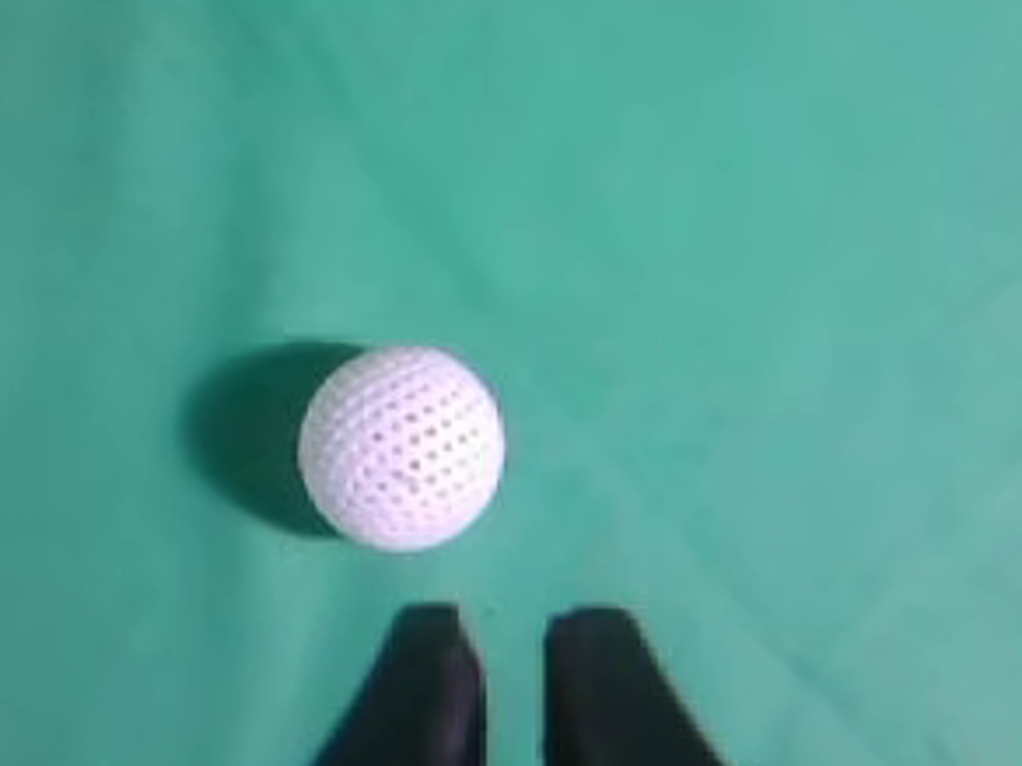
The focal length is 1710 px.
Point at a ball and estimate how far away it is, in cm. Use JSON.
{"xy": [404, 442], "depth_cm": 34.1}
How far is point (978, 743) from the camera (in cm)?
37.7
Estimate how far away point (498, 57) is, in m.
0.396
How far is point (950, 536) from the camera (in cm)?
38.4
